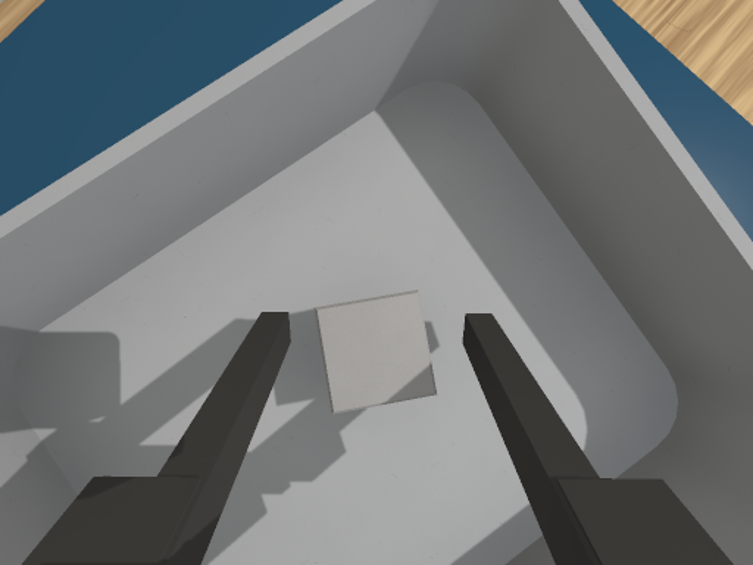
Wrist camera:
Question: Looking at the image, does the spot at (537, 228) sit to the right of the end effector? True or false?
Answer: True

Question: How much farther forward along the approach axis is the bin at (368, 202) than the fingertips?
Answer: Roughly 0.040 m

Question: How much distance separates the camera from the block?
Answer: Roughly 0.127 m

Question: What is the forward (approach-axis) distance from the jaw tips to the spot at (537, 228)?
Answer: Roughly 0.038 m

